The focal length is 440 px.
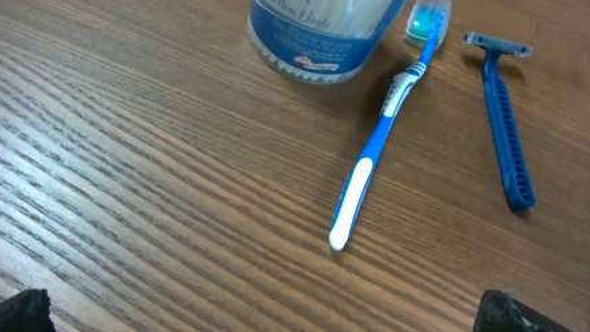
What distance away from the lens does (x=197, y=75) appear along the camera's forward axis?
0.759 feet

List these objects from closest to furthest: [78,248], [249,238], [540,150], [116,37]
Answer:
[78,248] → [249,238] → [116,37] → [540,150]

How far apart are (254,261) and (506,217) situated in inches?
5.51

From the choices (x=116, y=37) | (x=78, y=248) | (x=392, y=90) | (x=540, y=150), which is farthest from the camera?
(x=540, y=150)

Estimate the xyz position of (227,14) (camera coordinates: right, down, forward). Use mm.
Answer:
(-40, -89, 256)

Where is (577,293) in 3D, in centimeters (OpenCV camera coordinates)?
(14.3, 6.4, 23.3)

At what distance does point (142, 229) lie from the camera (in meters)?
0.188

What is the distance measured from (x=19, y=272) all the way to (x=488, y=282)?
21.0 cm

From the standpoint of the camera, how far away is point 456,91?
0.907 ft

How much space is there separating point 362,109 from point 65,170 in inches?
6.13

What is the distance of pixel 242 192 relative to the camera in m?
0.208

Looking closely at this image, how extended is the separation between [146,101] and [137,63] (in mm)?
24

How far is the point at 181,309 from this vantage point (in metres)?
0.178

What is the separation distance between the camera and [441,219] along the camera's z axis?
0.231 metres

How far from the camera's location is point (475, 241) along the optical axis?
23.1cm

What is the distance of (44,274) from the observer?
16.9cm

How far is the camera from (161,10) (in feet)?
0.802

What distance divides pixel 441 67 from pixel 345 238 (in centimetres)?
14.4

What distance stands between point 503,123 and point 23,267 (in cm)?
25.5

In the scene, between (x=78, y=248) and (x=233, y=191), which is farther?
(x=233, y=191)

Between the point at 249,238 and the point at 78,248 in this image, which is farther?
the point at 249,238

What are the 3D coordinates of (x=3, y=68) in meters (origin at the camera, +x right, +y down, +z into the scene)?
(-0.141, -0.047, 0.203)

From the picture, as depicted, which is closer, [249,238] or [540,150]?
[249,238]
